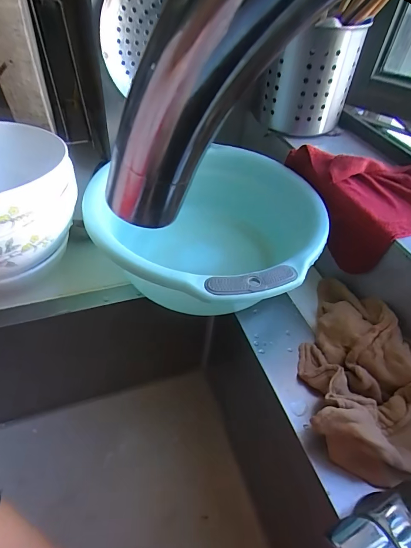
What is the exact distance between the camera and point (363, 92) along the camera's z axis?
50.7 cm

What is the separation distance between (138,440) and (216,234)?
315 mm

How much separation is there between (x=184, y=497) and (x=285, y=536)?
0.13 m

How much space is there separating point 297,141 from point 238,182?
10.4 cm

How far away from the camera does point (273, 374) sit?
34.7cm

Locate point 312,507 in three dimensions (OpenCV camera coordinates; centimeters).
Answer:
(13.1, 28.7, 42.3)

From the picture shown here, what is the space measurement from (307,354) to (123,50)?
0.42m

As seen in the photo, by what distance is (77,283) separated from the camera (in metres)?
0.40

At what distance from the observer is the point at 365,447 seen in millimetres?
263

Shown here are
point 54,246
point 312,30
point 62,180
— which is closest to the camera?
point 62,180

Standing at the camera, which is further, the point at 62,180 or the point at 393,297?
the point at 393,297

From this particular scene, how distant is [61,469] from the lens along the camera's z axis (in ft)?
1.50

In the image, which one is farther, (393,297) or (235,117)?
(235,117)

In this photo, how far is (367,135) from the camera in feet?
1.58

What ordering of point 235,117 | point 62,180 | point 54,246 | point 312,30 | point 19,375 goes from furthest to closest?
point 235,117, point 19,375, point 312,30, point 54,246, point 62,180

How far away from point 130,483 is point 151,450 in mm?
47

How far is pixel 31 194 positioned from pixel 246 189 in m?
0.28

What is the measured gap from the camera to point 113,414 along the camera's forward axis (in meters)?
0.51

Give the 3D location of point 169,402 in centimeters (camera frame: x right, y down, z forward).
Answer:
(-5.5, 19.6, 52.5)

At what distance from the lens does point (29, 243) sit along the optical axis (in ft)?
0.97

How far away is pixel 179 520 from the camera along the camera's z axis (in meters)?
0.43

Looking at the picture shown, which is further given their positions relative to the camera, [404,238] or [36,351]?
[36,351]

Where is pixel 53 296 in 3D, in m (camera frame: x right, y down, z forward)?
(-0.171, 0.025, 0.388)
